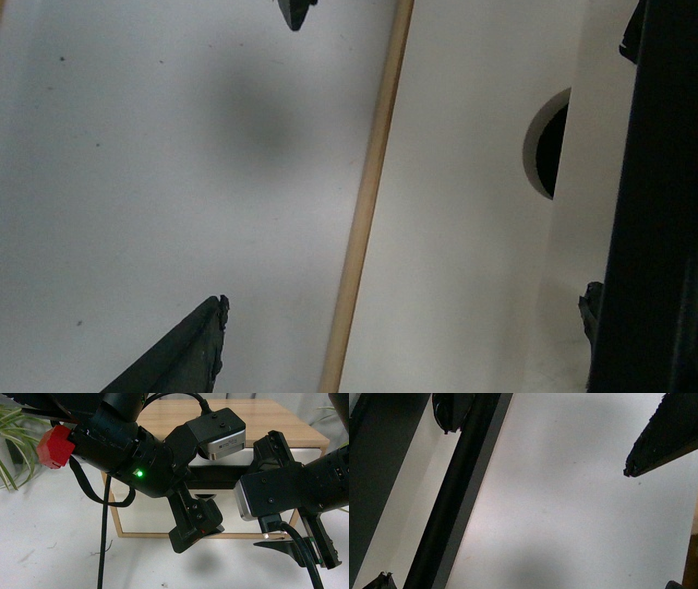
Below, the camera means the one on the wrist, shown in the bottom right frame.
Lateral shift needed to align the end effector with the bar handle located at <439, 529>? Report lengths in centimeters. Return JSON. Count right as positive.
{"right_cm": -2.6}
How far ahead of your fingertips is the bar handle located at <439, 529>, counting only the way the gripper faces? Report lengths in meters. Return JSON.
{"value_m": 0.010}
